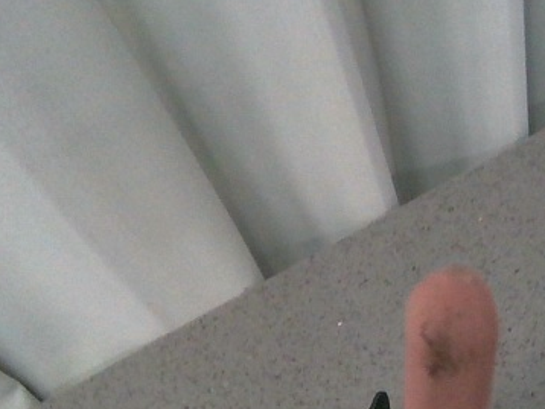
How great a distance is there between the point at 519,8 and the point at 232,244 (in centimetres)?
22.8

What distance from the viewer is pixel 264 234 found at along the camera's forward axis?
435 mm

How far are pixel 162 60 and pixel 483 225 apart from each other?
214mm

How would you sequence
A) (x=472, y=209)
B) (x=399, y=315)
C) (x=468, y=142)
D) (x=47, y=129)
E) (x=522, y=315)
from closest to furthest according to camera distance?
(x=47, y=129), (x=522, y=315), (x=399, y=315), (x=472, y=209), (x=468, y=142)

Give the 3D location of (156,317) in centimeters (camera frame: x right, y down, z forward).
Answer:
(-7.3, 7.2, 38.9)

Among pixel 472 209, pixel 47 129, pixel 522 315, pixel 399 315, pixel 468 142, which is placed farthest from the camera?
pixel 468 142

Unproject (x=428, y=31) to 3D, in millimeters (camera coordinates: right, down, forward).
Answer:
(98, -109, 386)

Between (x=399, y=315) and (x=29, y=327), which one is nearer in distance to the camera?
(x=399, y=315)

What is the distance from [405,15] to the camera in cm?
38.3

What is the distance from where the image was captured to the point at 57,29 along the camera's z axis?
282 mm

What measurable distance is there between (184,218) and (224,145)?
0.057 metres

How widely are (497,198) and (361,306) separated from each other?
115 millimetres

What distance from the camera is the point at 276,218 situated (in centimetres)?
43.3

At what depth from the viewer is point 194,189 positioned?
0.363m

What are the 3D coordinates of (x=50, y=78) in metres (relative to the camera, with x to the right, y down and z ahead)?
(-0.096, -0.054, 0.285)

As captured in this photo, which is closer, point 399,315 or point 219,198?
point 399,315

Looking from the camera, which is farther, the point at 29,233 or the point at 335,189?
the point at 335,189

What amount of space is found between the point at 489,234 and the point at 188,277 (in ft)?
0.623

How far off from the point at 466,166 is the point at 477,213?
0.077 meters

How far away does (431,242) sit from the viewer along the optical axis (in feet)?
1.241

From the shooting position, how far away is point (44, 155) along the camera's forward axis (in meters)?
0.299

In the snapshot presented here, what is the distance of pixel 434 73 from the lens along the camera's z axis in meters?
0.406

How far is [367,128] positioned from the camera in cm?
37.0
